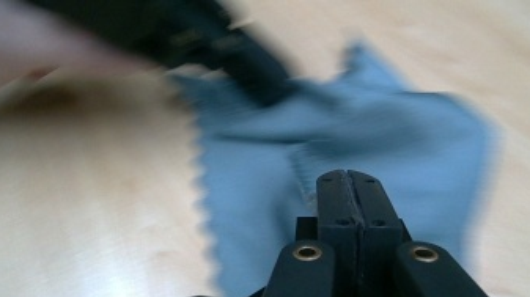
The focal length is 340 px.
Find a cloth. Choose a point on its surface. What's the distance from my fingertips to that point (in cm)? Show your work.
Where the fingertips would meet: at (344, 208), depth: about 11.2 cm
Cloth: at (353, 123), depth: about 19.1 cm
Forward = object depth - fingertip depth = 19.1 - 11.2 = 7.9 cm
Right of the fingertips: about 1.1 cm
Down from the fingertips: about -4.3 cm
Distance = sqrt(forward^2 + right^2 + down^2) = sqrt(7.9^2 + 1.1^2 + (-4.3)^2) = 9.1 cm
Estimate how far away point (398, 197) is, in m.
0.18
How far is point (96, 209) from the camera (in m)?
0.17
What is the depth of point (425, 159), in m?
0.19
